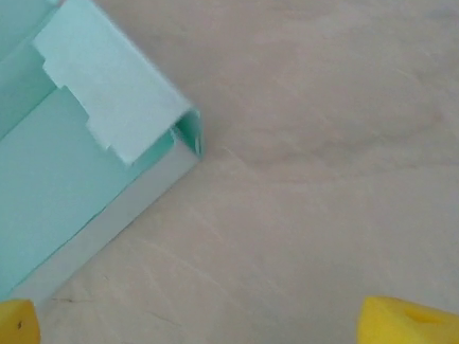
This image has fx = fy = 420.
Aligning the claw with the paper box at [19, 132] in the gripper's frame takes 4.2 inches to the left and 0.9 inches down.
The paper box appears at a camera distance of 9.9 inches.
